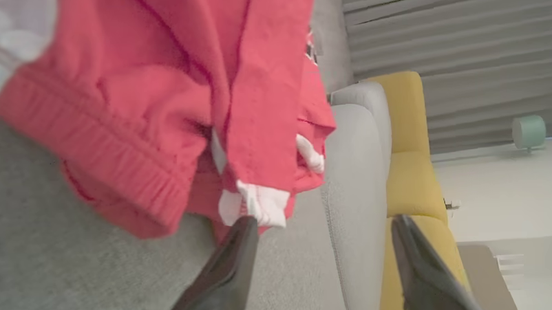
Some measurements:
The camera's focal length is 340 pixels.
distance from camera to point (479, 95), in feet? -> ~10.9 ft
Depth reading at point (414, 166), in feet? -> ~7.7 ft
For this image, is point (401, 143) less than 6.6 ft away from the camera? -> no
